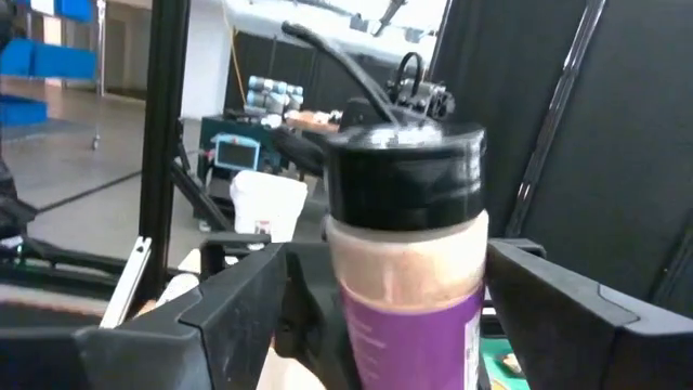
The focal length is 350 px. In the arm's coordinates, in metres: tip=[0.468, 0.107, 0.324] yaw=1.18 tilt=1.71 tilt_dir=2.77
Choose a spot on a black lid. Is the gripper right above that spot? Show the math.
Black lid: at (406, 174)
Where the gripper would land: (360, 366)
Offset right in the picture ~ -0.004 m
Offset up in the picture ~ -0.025 m, ignoring height (the point only appears above the landing spot because of the viewpoint)
Picture right, in the arm's axes = (cos(yaw), sin(yaw)) = (cos(1.18), sin(1.18)) = (0.381, 0.925)
Picture up, in the arm's axes = (-sin(yaw), cos(yaw)) = (-0.925, 0.381)
Move = offset right * picture right + offset up * picture up = -0.004 * (0.381, 0.925) + (-0.025) * (-0.925, 0.381) = (0.022, -0.013) m
New position = tip + move = (0.468, 0.107) + (0.022, -0.013) = (0.490, 0.094) m
Distance to move = sqrt(0.022**2 + (-0.013)**2) = 0.026 m
Lined up (within 0.02 m)? 0.026 >= 0.02, so no
